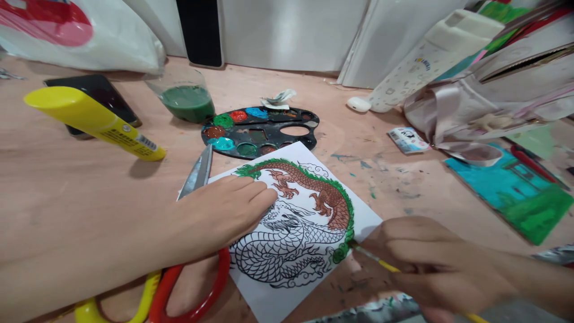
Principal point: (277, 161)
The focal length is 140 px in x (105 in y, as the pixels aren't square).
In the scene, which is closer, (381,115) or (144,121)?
(144,121)

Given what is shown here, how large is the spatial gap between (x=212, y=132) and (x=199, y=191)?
132 mm

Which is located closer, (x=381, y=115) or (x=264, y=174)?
(x=264, y=174)

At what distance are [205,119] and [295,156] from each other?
17.3 cm

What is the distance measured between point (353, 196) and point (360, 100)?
28.6cm

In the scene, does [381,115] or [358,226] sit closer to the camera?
[358,226]

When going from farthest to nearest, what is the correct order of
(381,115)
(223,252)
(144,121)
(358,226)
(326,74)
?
(326,74)
(381,115)
(144,121)
(358,226)
(223,252)

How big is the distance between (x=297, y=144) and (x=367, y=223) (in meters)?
0.183

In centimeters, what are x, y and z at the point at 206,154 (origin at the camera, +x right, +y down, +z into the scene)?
(-10.1, -1.3, 20.1)

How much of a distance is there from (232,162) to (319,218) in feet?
0.527

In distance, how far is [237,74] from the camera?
0.331m

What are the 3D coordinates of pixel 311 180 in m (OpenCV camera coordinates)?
(0.051, 0.041, 0.216)

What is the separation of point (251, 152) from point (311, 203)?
0.440ft

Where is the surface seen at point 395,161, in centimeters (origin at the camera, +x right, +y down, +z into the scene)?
(22.9, 0.1, 27.5)

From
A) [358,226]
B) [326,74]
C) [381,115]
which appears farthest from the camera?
[326,74]

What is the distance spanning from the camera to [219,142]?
0.219m

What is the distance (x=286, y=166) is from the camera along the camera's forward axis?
0.720ft

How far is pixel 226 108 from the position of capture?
271mm

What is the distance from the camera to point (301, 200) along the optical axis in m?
0.199

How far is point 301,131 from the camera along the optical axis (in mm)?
269

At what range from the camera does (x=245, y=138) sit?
0.231m

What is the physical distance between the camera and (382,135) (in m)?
0.308

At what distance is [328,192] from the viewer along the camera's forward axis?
0.212 meters
